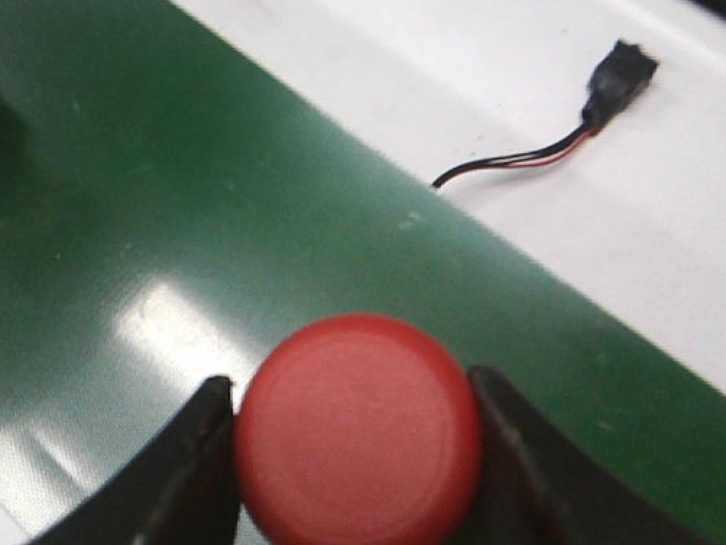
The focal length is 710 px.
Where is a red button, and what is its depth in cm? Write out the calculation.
Pixel: (359, 424)
Edge pixels: (238, 466), (479, 426)
Apparent size = √((479 - 238)² + (466 - 426)²) = 244 px
Physical size ≈ 3.4 cm
Distance = focal length × physical size / apparent size = 710 × 3.4 / 244 = 9.9 cm
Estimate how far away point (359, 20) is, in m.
0.337
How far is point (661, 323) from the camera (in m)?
0.272
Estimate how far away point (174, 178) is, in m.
0.231
